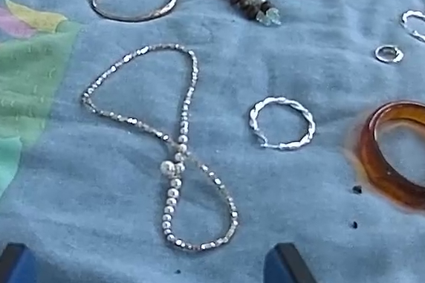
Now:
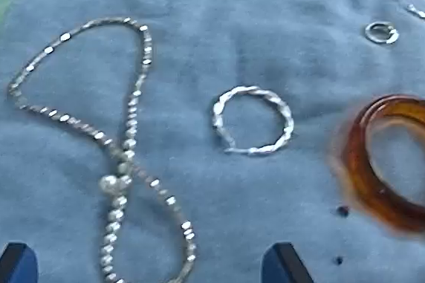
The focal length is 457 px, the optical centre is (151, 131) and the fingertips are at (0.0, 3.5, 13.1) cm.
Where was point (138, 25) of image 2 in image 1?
[186, 50]
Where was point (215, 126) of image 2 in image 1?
[252, 127]
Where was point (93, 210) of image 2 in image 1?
[155, 189]
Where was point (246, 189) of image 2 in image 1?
[278, 173]
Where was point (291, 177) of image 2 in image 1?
[314, 165]
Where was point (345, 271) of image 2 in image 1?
[360, 233]
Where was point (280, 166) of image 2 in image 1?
[305, 156]
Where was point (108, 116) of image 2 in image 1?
[165, 118]
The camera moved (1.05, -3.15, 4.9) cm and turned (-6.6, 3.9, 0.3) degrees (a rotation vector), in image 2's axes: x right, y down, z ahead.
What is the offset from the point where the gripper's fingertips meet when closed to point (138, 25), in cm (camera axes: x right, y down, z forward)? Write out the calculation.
Same point in image 1: (186, 50)
Lens distortion: small
With the camera's turn undone = (186, 50) rotated by (6.6, -3.9, -0.3) degrees = (155, -5)
Shift in y = -5 − 25 = -30 px
Pixels from centre = -5 − 131 = -136 px
Depth = (focal length × move down − pixels from centre × move ahead) ÷ shift = (457 × (-3.15) − (-136) × 4.9) ÷ (-30) = (-1439.55 − (-666.4)) ÷ (-30) = -773.15 ÷ (-30) = 25.8 cm
Right of the camera = (x − centre x) × depth ÷ focal length = (138 − 151) × 25.8 ÷ 457 = -0.7 cm
Down from the camera = (y − centre y) × depth ÷ focal length = (25 − 131) × 25.8 ÷ 457 = -6.0 cm
From the fingertips = (right, down, depth) − fingertips = (-0.7, -6.0, 25.8) − (0.0, 3.5, 13.1) = (-0.7, -9.5, 12.7) cm
Between the fingers? no
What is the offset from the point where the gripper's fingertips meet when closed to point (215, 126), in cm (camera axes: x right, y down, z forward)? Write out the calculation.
Same point in image 1: (252, 127)
Lens distortion: small
With the camera's turn undone = (252, 127) rotated by (6.6, -3.9, -0.3) degrees = (220, 74)
Shift in y = 74 − 126 = -52 px
Pixels from centre = 74 − 131 = -57 px
Depth = (focal length × move down − pixels from centre × move ahead) ÷ shift = (457 × (-3.15) − (-57) × 4.9) ÷ (-52) = (-1439.55 − (-279.3)) ÷ (-52) = -1160.25 ÷ (-52) = 22.3 cm
Right of the camera = (x − centre x) × depth ÷ focal length = (215 − 151) × 22.3 ÷ 457 = 3.1 cm
Down from the camera = (y − centre y) × depth ÷ focal length = (126 − 131) × 22.3 ÷ 457 = -0.2 cm
From the fingertips = (right, down, depth) − fingertips = (3.1, -0.2, 22.3) − (0.0, 3.5, 13.1) = (3.1, -3.7, 9.2) cm
Between the fingers? no
